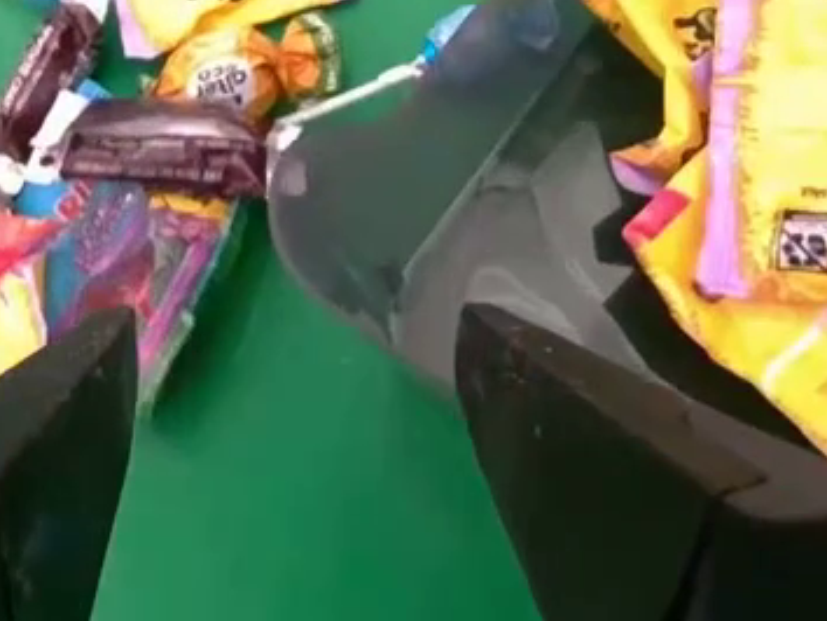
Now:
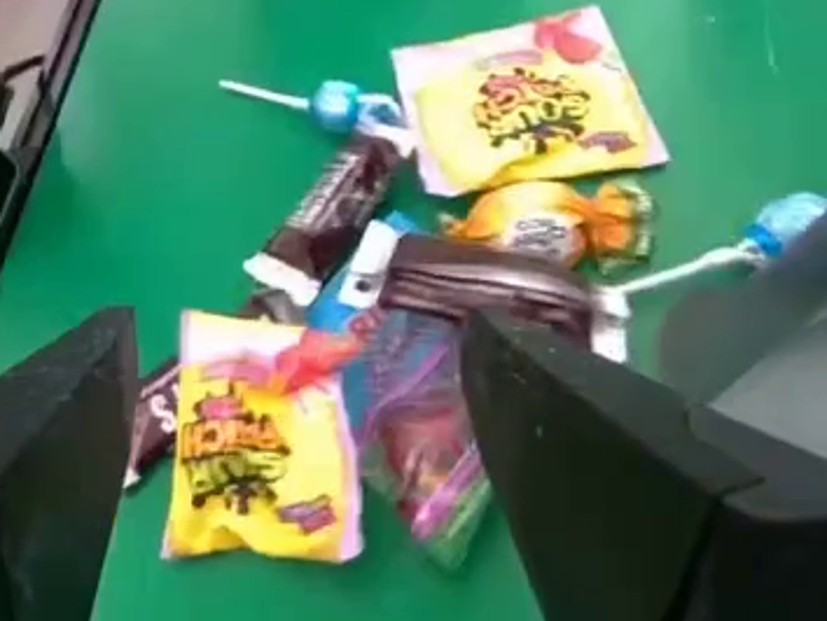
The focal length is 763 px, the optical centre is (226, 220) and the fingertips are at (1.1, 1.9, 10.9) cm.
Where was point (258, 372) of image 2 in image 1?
out of view
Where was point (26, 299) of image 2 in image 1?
out of view
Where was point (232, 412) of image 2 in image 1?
out of view
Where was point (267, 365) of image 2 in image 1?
out of view
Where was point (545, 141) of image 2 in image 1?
out of view
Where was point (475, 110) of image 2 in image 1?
out of view
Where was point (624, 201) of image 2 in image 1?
[308, 37]
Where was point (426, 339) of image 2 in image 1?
[127, 208]
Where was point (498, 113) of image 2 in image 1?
out of view
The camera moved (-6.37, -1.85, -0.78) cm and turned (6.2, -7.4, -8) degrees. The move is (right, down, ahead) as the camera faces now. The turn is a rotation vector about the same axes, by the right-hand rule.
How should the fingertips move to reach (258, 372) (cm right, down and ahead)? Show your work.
In image 1: out of view, so can't triangulate
Estimated depth ≈ 23.2 cm
Right of the camera = (x − centre x) × depth / focal length = (258 − 226) × 23.2 / 763 = 1.0 cm
Down from the camera = (y − centre y) × depth / focal length = (372 − 220) × 23.2 / 763 = 4.6 cm
From the fingertips = (right, down, depth) − fingertips = (1.0, 4.6, 23.2) − (1.1, 1.9, 10.9) = (-0.1, 2.7, 12.3) cm
Is that point where the fingertips would close? no
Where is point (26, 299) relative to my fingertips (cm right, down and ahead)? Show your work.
In image 1: out of view, so can't triangulate
Estimated depth ≈ 32.0 cm
Right of the camera = (x − centre x) × depth / focal length = (26 − 226) × 32.0 / 763 = -8.4 cm
Down from the camera = (y − centre y) × depth / focal length = (299 − 220) × 32.0 / 763 = 3.3 cm
From the fingertips = (right, down, depth) − fingertips = (-8.4, 3.3, 32.0) − (1.1, 1.9, 10.9) = (-9.5, 1.4, 21.1) cm
Is that point where the fingertips would close? no
